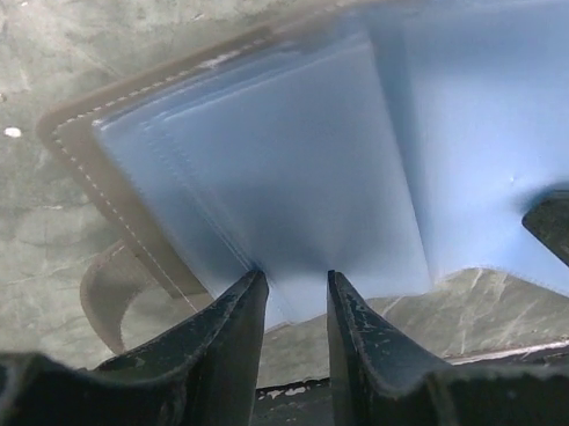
From where this photo was taken, how far away is the point at <211, 213> (metres)?
0.135 m
Please verify whether the lens is less than 0.1 m from the point at <204, 289>.
No
From the camera's point of view, which is nearer: the point at <443, 233> or the point at <474, 15>?
The point at <474, 15>
What's the z-distance of the point at <503, 188> from the camera (metres)?
0.135 m
am i right that the point at <401, 49> is further from camera than the point at <523, 308>
No
